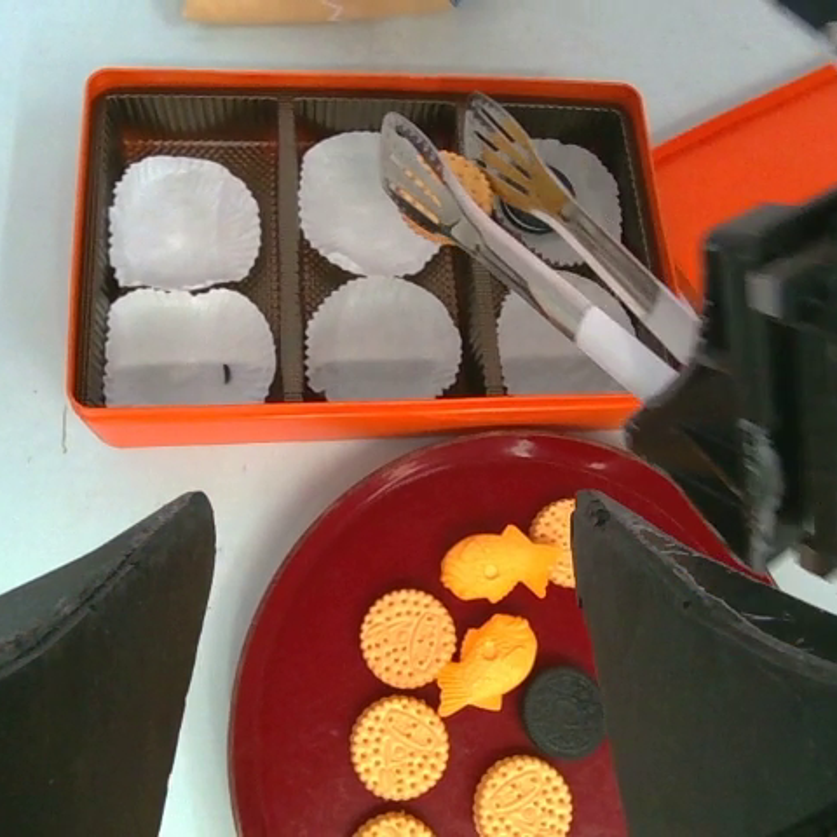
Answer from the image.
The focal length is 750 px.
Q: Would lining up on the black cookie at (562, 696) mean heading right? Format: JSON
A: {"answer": true}
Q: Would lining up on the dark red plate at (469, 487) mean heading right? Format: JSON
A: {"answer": true}
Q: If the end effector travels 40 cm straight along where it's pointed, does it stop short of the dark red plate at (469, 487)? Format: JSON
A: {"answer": false}
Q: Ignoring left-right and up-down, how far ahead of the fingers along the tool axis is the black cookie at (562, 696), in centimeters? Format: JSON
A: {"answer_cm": 5.3}
